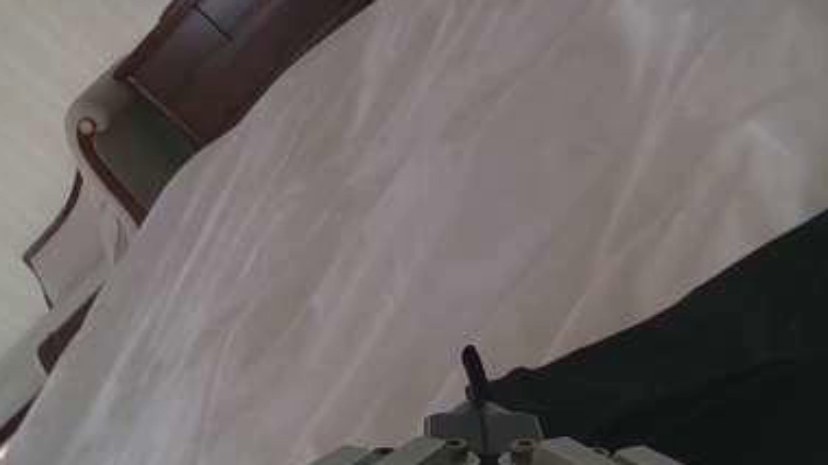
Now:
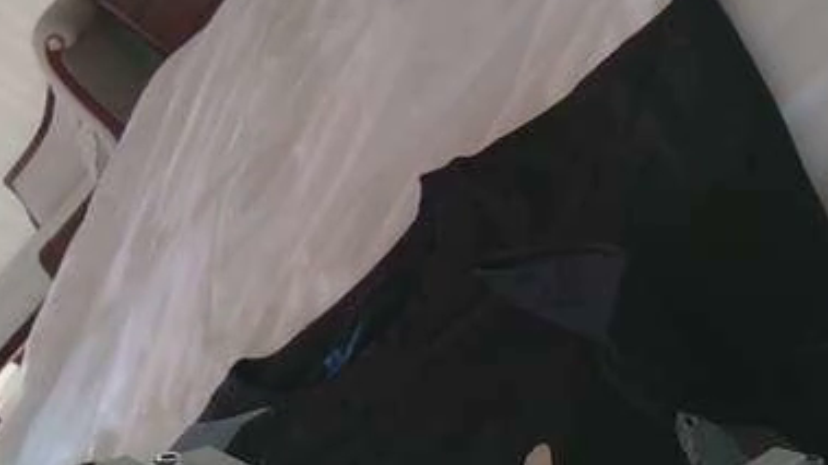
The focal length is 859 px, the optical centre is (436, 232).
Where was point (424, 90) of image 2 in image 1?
[473, 254]
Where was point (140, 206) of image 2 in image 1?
[140, 324]
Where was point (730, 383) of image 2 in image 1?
out of view
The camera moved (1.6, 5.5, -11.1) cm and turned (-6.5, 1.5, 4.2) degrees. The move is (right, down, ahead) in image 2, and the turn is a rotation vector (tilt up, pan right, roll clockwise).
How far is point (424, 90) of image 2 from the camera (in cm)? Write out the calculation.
In image 1: (473, 254)
Lens distortion: small
Corrected for the turn = (473, 254) rotated by (6.5, -1.5, -4.2) degrees = (449, 154)
Disparity in y = 154 - 90 = 64 px
Pixels from centre = 154 - 232 = -78 px
Depth = (focal length * move down - pixels from centre * move ahead) / disparity = (859 * 5.5 - (-78) * (-11.1)) / 64 = (4724.5 - 865.8) / 64 = 3858.7 / 64 = 60.3 cm
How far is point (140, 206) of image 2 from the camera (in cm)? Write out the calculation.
In image 1: (140, 324)
Lens distortion: small
Corrected for the turn = (140, 324) rotated by (6.5, -1.5, -4.2) degrees = (121, 249)
Disparity in y = 249 - 206 = 43 px
Pixels from centre = 249 - 232 = 17 px
Depth = (focal length * move down - pixels from centre * move ahead) / disparity = (859 * 5.5 - 17 * (-11.1)) / 43 = (4724.5 - (-188.7)) / 43 = 4913.2 / 43 = 114.3 cm
